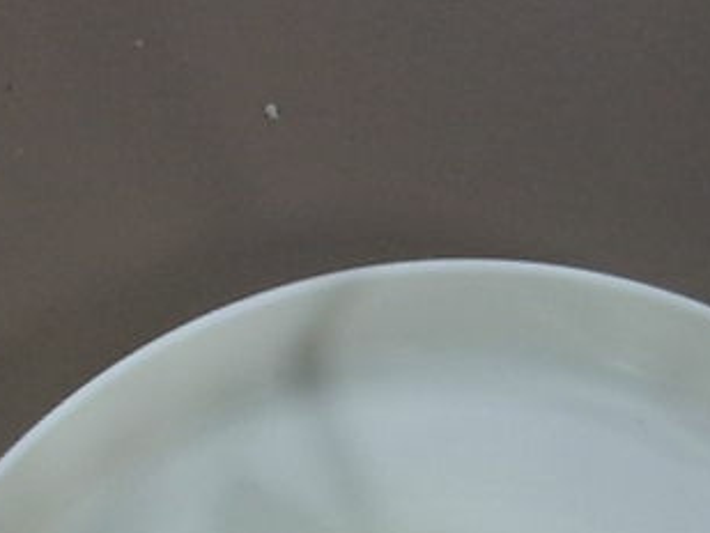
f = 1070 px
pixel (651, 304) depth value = 6.3 in.
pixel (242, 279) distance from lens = 6.8 in.
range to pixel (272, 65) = 7.0 in.
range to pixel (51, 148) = 6.8 in.
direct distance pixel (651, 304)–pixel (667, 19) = 2.0 in.
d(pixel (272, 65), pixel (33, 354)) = 2.4 in.
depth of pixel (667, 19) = 7.2 in.
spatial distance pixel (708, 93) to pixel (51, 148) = 4.3 in.
